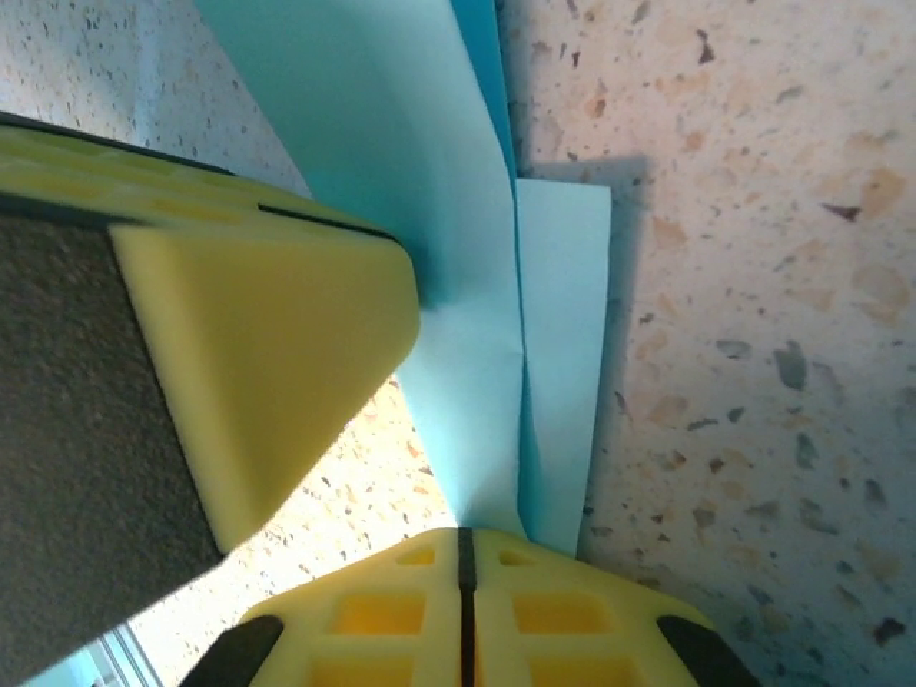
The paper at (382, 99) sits 7.2cm from the gripper's fingertips.
